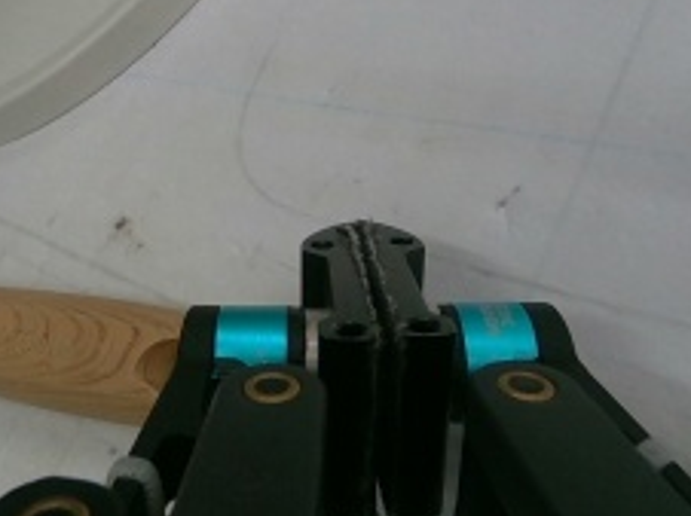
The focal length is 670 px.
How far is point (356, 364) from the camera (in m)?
0.070
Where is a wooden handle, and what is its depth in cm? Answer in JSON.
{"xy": [50, 349], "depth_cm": 12.4}
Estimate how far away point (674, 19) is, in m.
0.105
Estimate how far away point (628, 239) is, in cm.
9.5
